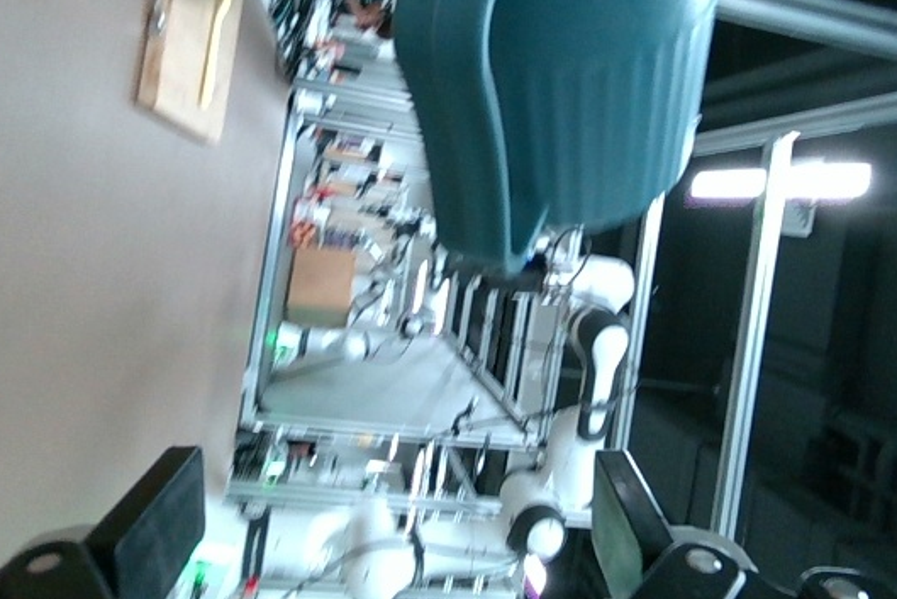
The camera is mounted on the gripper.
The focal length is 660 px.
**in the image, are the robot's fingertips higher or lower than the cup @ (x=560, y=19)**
lower

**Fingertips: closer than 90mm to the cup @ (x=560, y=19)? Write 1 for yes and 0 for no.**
0

